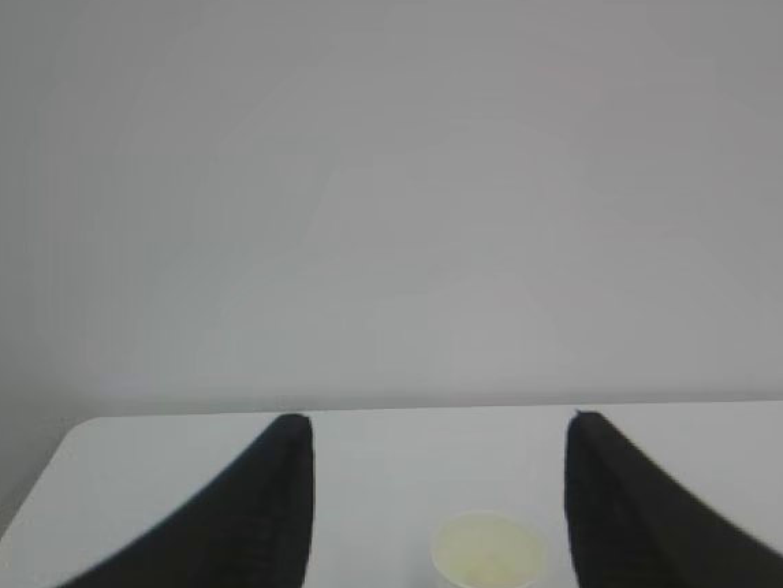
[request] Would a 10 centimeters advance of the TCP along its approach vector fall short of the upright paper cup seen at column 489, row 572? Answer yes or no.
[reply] Yes.
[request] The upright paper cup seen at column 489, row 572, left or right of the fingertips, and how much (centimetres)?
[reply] From here, 3.9 centimeters right.
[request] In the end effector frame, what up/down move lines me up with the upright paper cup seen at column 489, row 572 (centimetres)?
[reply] Nudge it 28.4 centimeters down.
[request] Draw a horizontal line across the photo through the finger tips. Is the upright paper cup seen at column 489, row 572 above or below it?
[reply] In the photo, the upright paper cup seen at column 489, row 572 is below the finger tips.
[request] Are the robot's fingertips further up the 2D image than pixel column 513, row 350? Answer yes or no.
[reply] No.
